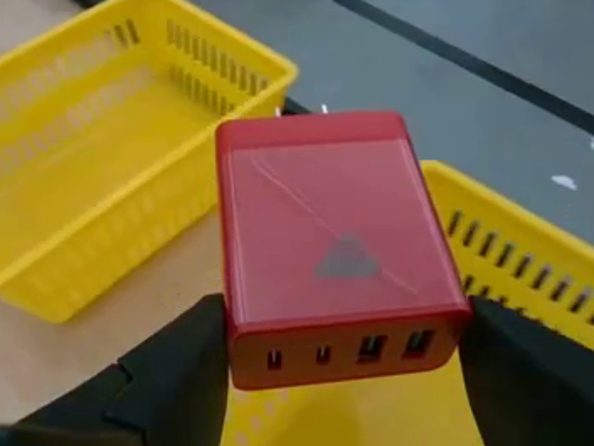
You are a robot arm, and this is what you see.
Tell me the distance from the viewpoint to the surface at (288,58). In cm, please.
=> approximately 171 cm
please estimate depth for the surface at (179,416)
In cm, please.
=> approximately 7 cm
Quick one: depth of the surface at (318,14), in cm?
=> approximately 184 cm
